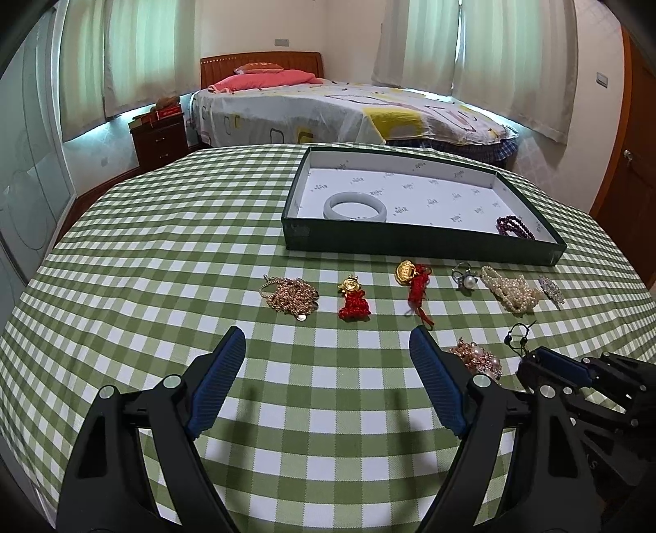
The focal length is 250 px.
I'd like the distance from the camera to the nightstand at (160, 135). Roughly 1454 mm.
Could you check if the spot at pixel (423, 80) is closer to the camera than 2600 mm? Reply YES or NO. YES.
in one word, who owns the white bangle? unknown
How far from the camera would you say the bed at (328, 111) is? The depth is 585 mm.
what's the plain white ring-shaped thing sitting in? it's in the dark tray with the white patterned lining.
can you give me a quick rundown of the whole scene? it's a bedroom with a table in front, covered in a green and white checked cloth, with a shallow tray and several pieces of jewelry on it. two black gripper arms with blue pads reach in from the bottom. behind the table there's a bed, a small wooden cabinet and light curtains.
